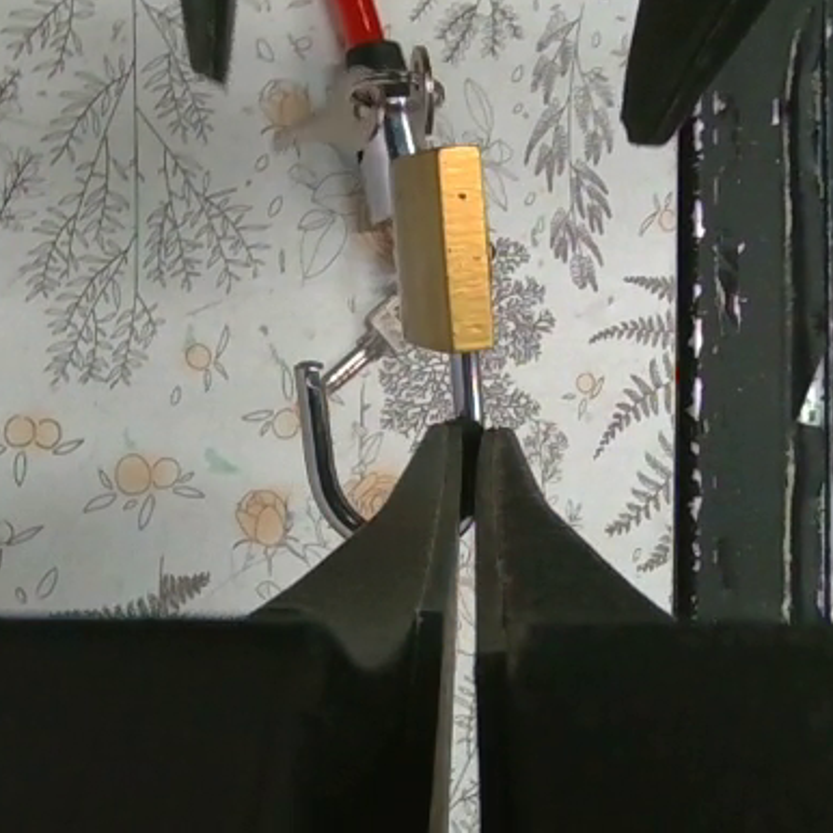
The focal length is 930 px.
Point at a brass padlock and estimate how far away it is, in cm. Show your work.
Location: (439, 190)
Edges: (434, 150), (451, 352)
Size in pixels = sqrt((451 - 434)^2 + (352 - 150)^2) = 203 px
Physical size: about 3.0 cm
Depth = focal length * physical size / size in pixels = 930 * 3.0 / 203 = 13.7 cm
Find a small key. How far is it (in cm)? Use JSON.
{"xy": [370, 352], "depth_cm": 32.5}
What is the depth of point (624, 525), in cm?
35.1
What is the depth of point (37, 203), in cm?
29.5
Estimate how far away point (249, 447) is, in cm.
31.0
